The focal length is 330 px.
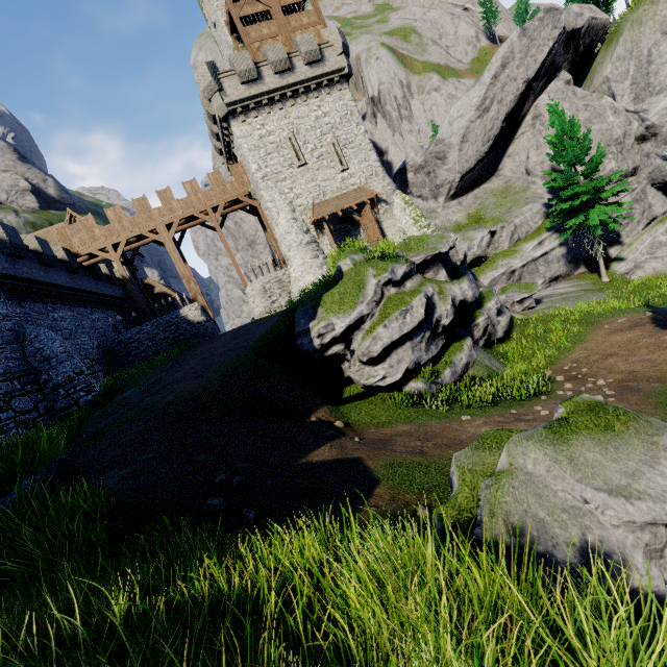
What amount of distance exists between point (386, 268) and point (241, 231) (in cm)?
5185

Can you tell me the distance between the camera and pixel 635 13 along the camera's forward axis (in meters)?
26.3

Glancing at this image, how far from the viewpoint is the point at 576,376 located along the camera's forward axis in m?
13.5

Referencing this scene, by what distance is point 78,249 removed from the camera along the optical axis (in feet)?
82.0

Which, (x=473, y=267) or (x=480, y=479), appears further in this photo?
(x=473, y=267)

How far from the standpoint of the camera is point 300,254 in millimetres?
25281

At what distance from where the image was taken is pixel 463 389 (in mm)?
12977

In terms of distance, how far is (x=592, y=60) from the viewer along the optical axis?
31359 millimetres

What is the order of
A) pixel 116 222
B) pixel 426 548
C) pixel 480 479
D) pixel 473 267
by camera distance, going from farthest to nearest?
pixel 473 267 → pixel 116 222 → pixel 480 479 → pixel 426 548

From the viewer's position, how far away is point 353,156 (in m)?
26.5

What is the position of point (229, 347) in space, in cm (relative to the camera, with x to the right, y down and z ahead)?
(-510, 69, 1641)

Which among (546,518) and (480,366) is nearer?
(546,518)

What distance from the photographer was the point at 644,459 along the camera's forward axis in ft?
14.4

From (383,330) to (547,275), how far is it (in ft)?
74.8

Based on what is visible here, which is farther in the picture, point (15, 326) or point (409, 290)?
point (15, 326)

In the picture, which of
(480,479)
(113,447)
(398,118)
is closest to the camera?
(480,479)

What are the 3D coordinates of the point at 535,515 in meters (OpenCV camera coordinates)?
(2.63, 2.38, 4.36)

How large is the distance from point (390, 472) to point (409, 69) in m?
60.9

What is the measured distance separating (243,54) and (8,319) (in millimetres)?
22395

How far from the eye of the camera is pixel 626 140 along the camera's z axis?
26531 millimetres

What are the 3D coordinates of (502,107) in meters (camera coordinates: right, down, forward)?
(14.71, -19.60, 28.97)

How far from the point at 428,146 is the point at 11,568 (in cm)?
3966

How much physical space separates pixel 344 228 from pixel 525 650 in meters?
35.0
